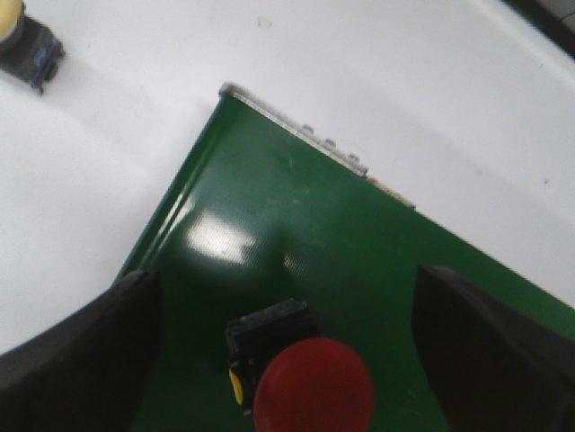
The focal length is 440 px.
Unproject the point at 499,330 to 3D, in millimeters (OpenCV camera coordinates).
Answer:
(39, 25, 82)

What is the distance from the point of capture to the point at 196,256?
199mm

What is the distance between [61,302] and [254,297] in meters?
0.119

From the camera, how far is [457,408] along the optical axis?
0.313 ft

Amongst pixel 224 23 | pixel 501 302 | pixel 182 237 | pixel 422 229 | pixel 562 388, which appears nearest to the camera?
pixel 562 388

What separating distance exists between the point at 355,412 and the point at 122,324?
2.66 inches

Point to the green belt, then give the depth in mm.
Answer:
(360,261), 217 mm

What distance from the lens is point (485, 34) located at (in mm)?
322

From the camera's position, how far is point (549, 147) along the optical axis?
0.332 meters

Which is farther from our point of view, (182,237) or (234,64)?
(234,64)

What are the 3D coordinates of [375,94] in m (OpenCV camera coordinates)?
(0.059, -0.069, 0.300)

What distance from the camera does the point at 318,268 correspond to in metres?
0.212

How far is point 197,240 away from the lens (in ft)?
0.653

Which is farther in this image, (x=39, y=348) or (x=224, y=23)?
(x=224, y=23)

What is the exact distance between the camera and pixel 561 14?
1.054 feet

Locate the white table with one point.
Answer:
(404, 82)

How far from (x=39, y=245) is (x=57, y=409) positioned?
203mm

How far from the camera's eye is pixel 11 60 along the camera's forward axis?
8.29 inches

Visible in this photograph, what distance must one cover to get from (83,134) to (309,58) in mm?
147
